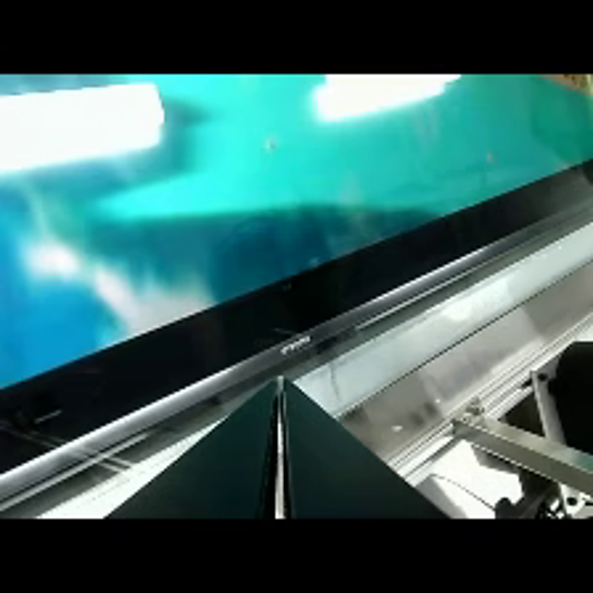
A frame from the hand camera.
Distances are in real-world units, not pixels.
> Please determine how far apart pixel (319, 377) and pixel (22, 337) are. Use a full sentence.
The real-world distance between pixel (319, 377) and pixel (22, 337) is approximately 20.8 cm.
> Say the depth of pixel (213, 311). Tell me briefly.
The distance between the lens and pixel (213, 311) is 43.7 cm.
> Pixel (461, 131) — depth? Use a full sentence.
From where the picture was taken, pixel (461, 131) is about 62.1 cm away.
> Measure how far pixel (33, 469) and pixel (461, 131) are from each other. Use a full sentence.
In the real scene, pixel (33, 469) and pixel (461, 131) are separated by 49.1 cm, point to point.
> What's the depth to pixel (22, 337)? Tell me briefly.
Judging by eye, pixel (22, 337) is 36.2 cm from the camera.
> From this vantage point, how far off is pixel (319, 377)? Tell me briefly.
Pixel (319, 377) has a depth from the camera of 46.8 cm.
